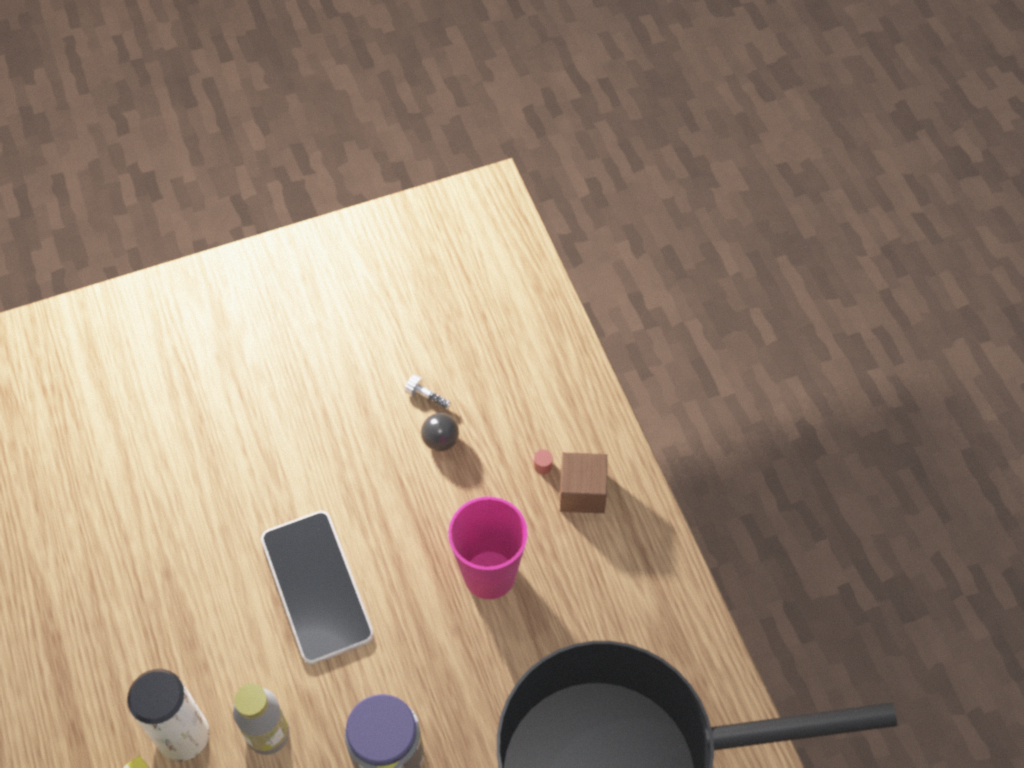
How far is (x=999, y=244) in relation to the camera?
2.675 m

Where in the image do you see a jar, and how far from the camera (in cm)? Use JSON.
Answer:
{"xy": [384, 734], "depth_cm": 136.6}

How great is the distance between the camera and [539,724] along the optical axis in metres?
1.466

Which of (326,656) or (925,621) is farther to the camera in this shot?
(925,621)

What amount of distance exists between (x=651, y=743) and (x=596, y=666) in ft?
0.318

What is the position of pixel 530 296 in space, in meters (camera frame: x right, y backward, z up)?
(0.022, -1.722, 0.103)

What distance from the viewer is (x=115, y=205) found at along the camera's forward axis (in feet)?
8.932

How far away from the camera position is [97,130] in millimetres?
2810

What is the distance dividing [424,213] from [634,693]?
644mm

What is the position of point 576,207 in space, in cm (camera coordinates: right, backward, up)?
(12.0, -271.8, 32.8)

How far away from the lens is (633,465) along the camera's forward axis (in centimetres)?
161.2

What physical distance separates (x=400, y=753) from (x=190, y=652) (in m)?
0.281

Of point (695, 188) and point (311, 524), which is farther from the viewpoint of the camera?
point (695, 188)

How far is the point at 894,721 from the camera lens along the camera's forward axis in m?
1.327

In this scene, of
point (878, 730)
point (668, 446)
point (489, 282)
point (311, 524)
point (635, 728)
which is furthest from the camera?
point (668, 446)

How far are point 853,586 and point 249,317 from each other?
3.740ft

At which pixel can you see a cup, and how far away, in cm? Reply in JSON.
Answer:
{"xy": [488, 545], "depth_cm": 154.6}

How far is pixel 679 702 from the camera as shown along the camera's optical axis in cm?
141.9

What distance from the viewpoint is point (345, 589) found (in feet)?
5.028
